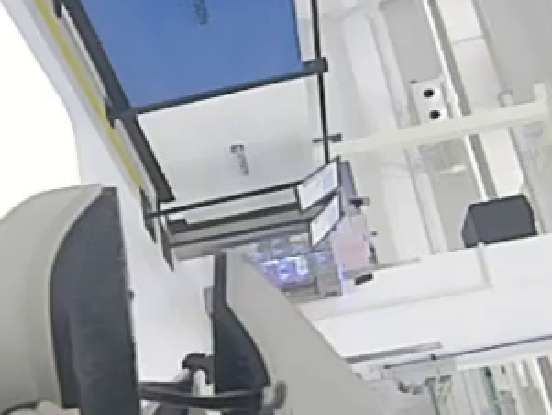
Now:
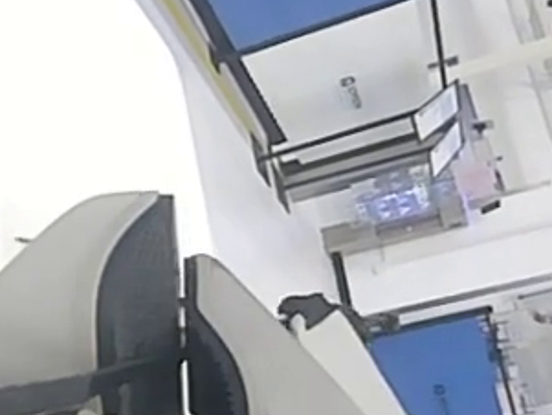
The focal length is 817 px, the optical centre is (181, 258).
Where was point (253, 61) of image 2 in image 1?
[148, 120]
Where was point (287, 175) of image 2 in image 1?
[173, 233]
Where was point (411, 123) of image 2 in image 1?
[294, 194]
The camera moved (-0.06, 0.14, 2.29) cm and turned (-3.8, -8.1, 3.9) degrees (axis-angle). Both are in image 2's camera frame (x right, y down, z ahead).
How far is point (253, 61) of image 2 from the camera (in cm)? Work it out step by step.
Same point in image 1: (148, 120)
Lens distortion: small
Corrected for the turn = (148, 120) rotated by (3.8, 8.1, -3.9) degrees = (253, 62)
Parallax in y = 62 - 61 = 1 px, too small to triangulate
Depth ≈ 358.5 cm
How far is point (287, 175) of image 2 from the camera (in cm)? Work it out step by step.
Same point in image 1: (173, 233)
Lens distortion: small
Corrected for the turn = (173, 233) rotated by (3.8, 8.1, -3.9) degrees = (286, 175)
Parallax in x = 286 - 287 = -1 px, too small to triangulate
Depth ≈ 406.2 cm
